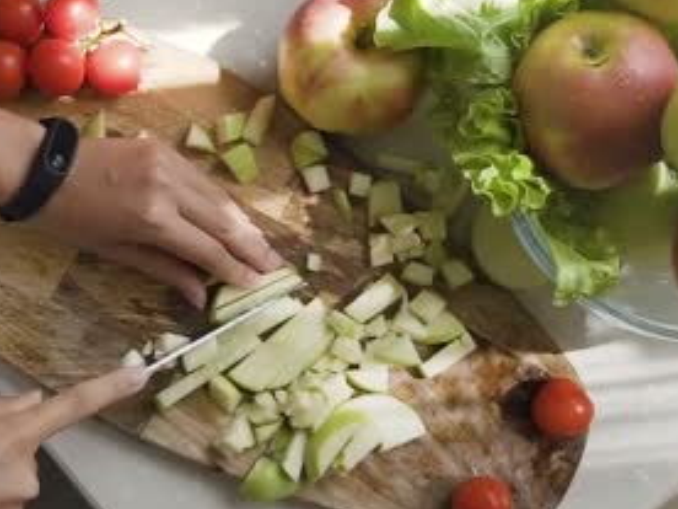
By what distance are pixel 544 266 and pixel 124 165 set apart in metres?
0.28

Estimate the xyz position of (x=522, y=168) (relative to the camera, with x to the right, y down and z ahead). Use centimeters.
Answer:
(11, -5, 84)

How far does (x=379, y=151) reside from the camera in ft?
3.29

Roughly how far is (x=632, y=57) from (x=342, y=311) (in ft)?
0.84

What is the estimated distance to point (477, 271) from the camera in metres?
0.97

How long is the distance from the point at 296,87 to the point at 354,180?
79 millimetres

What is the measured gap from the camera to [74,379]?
0.90 meters

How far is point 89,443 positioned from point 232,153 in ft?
0.75

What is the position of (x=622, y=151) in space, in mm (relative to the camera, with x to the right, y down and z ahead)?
(169, -61, 834)

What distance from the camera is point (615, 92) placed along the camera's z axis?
2.66 feet

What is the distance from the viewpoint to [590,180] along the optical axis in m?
0.86

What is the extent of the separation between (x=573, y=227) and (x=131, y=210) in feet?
0.94

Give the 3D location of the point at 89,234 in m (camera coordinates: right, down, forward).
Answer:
(-0.17, -0.01, 0.91)

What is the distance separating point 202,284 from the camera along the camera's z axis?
0.92 metres

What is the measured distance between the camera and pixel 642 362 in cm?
95

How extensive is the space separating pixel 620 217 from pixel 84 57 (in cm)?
38

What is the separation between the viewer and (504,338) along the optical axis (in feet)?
3.12

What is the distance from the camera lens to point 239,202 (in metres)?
0.96
